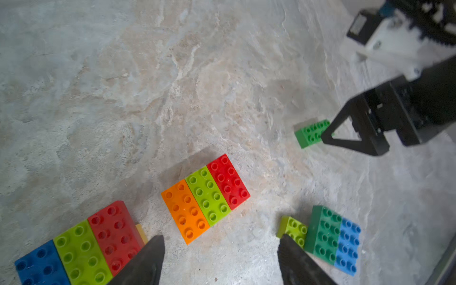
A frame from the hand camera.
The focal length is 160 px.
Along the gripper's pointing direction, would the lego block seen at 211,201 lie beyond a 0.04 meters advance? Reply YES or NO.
YES
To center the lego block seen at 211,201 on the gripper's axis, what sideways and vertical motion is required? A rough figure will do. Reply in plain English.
To center the lego block seen at 211,201 on the tool axis, the gripper moves 0.01 meters left and 0.05 meters down.
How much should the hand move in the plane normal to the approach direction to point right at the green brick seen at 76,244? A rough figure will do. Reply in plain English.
The sideways and vertical offset from the gripper's axis to the green brick seen at 76,244 is 0.14 meters left and 0.06 meters down.
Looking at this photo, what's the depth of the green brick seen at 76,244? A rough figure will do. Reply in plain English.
The green brick seen at 76,244 lies at roughly 0.16 meters from the camera.
